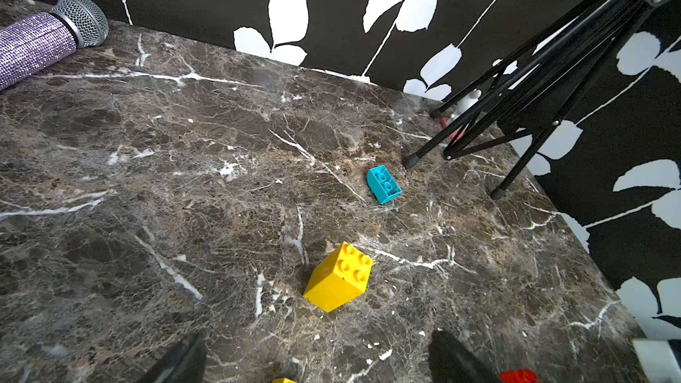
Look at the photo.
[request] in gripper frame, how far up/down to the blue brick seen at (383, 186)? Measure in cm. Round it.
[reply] Down by 8 cm
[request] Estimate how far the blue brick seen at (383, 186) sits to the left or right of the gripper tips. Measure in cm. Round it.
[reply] Right by 10 cm
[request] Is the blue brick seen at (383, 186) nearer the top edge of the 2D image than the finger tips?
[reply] Yes
